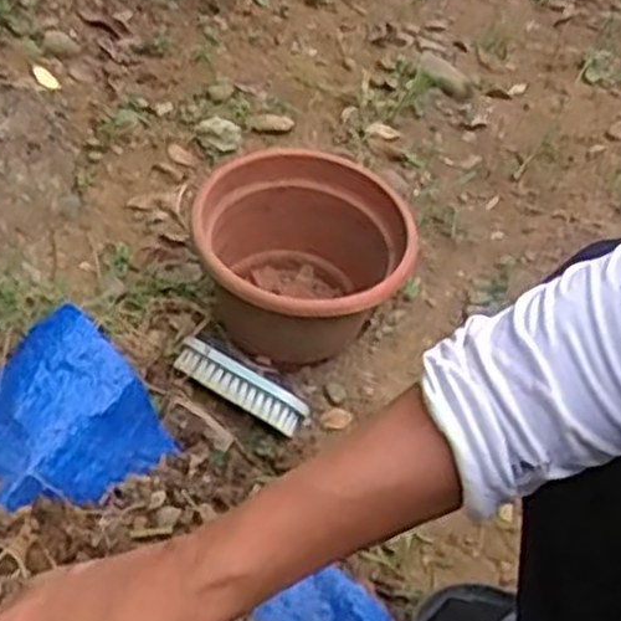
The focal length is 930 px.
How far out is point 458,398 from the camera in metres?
0.356

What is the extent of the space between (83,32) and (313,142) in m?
0.301

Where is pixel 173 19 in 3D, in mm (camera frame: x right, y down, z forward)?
(-169, -359, 1132)

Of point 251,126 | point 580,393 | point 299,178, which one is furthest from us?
point 251,126

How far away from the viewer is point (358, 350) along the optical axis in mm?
905

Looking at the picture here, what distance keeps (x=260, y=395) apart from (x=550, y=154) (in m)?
0.502

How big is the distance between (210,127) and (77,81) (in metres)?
0.163

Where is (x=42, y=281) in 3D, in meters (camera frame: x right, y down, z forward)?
(-0.250, -0.027, 0.872)

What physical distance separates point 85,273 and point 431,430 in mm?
613

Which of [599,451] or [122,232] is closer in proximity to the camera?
[599,451]

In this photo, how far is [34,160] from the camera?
933 millimetres

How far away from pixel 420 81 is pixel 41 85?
0.458 metres

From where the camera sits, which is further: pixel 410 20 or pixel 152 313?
pixel 410 20

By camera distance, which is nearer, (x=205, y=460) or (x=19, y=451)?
(x=19, y=451)

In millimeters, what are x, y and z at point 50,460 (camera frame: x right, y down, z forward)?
(-199, 114, 720)

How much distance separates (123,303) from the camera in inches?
35.31

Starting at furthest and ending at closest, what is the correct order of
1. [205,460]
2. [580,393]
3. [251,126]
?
[251,126], [205,460], [580,393]

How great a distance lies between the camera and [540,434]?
353 millimetres

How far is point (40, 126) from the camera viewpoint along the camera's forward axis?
942 millimetres

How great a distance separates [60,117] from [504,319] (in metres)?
0.727

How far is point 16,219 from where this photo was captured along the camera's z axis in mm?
906

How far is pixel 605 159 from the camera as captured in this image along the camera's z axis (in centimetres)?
105.3

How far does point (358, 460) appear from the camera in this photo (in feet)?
1.202
